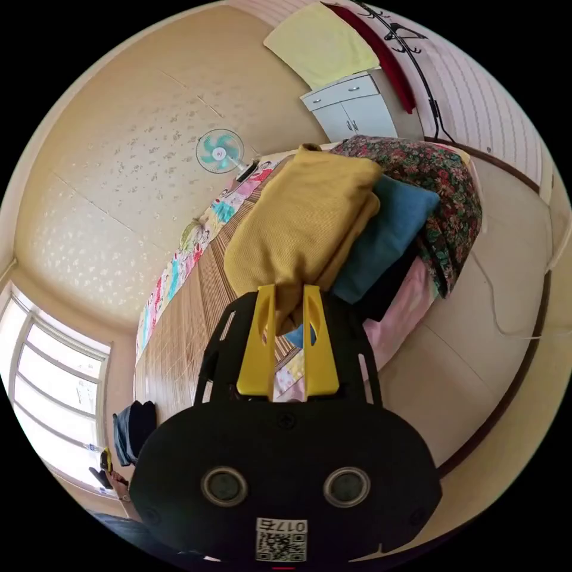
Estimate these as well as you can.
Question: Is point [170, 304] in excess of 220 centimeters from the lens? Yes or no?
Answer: No.

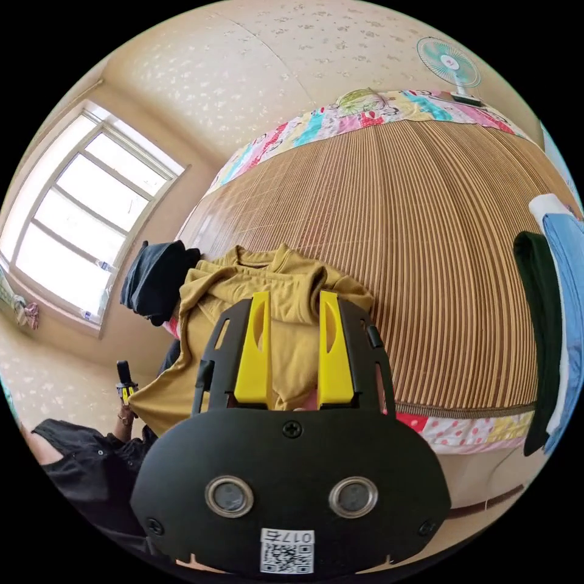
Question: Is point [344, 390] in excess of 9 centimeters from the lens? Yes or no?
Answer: No.

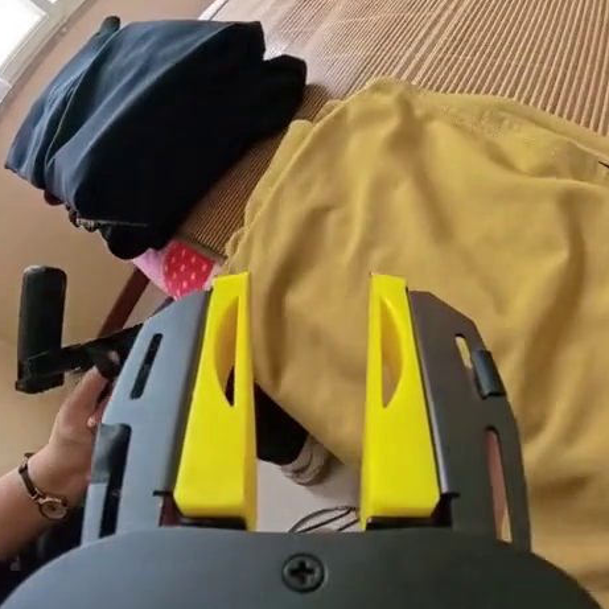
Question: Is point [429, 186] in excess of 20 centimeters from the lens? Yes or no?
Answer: Yes.

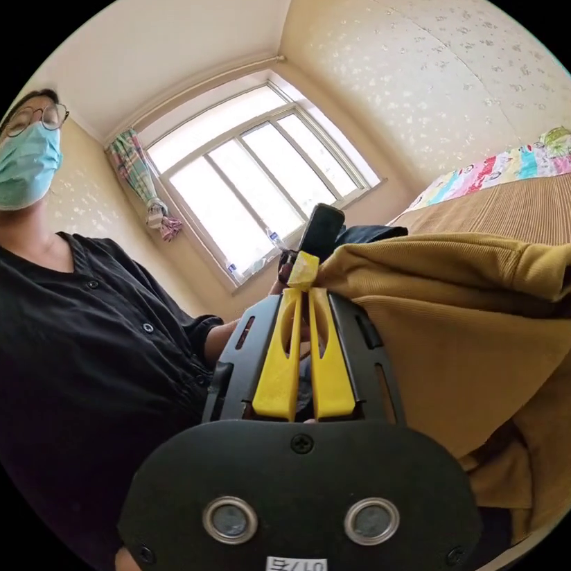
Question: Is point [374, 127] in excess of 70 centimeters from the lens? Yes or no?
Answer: Yes.

